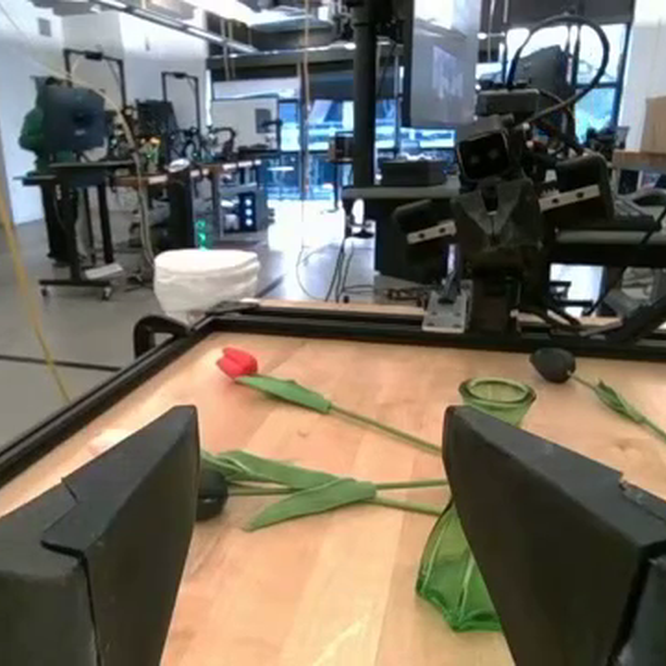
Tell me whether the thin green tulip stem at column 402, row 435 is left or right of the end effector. right
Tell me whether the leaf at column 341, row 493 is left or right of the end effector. right
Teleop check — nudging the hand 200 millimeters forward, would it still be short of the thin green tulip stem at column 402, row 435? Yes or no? yes
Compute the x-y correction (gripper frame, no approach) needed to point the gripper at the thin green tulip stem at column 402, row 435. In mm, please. 104 to the right, 203 down
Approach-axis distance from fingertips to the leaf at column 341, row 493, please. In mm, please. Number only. 274
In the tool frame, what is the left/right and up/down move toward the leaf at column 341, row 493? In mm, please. 41 to the right, 198 down
